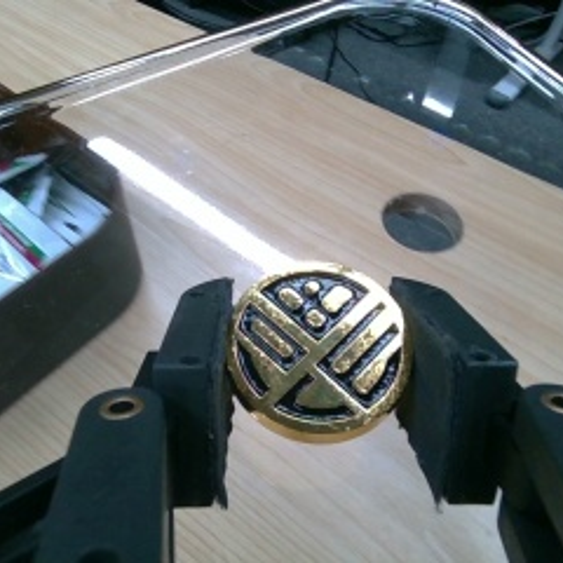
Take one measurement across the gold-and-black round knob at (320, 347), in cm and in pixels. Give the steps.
Real size ≈ 3.1 cm
Endpoints: (320, 263), (320, 432)
Size in pixels = 432 − 263 = 169 px
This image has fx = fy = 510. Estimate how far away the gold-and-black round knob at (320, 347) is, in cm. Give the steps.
Distance from the camera = focal length × real size / size in pixels = 510 × 3.1 / 169 = 9.4 cm
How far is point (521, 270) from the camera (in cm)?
29.4
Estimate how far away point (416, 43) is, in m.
1.71
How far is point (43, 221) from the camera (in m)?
0.23
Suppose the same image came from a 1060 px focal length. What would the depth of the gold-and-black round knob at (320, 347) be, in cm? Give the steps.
Distance from the camera = focal length × real size / size in pixels = 1060 × 3.1 / 169 = 19.4 cm
